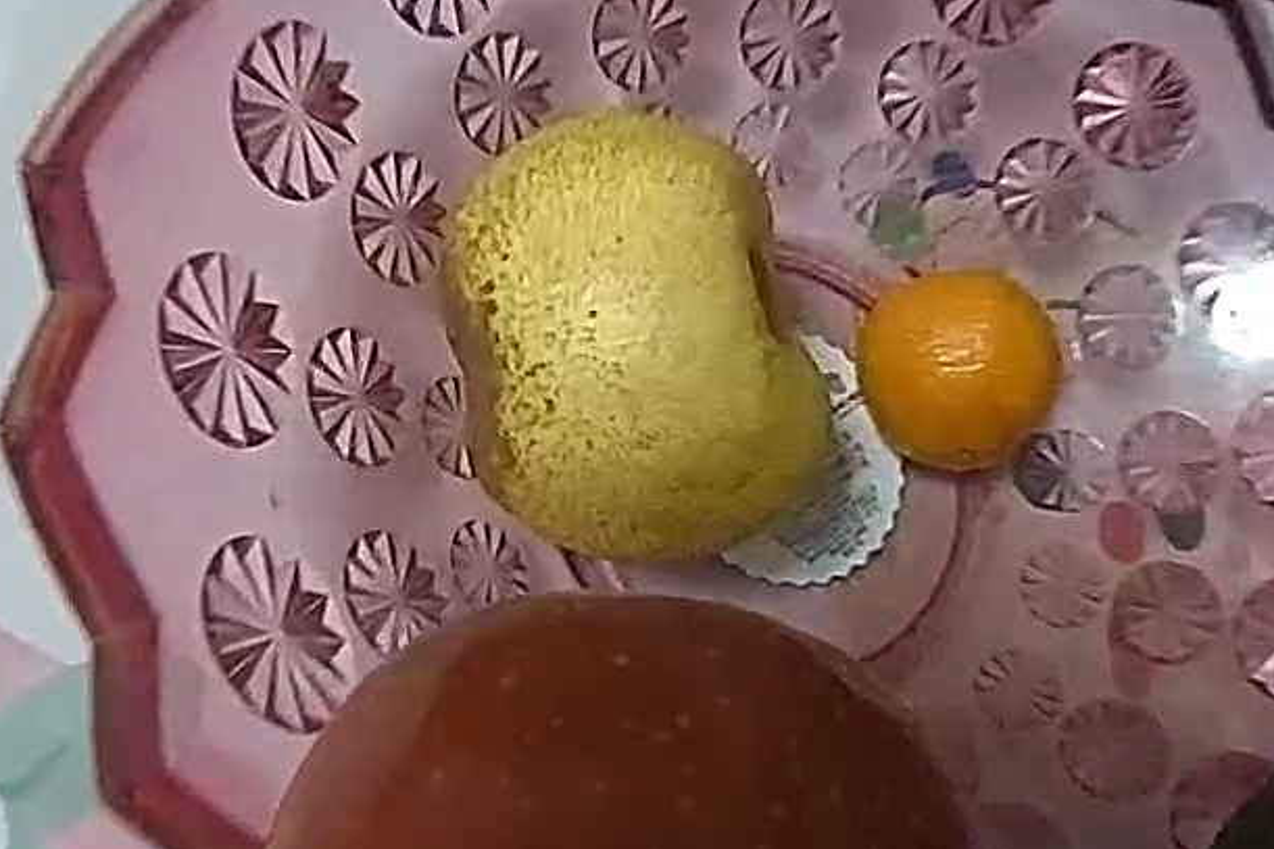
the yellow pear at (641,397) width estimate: 4.9 cm
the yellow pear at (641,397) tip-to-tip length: 7.1 cm
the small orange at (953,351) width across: 4.0 cm
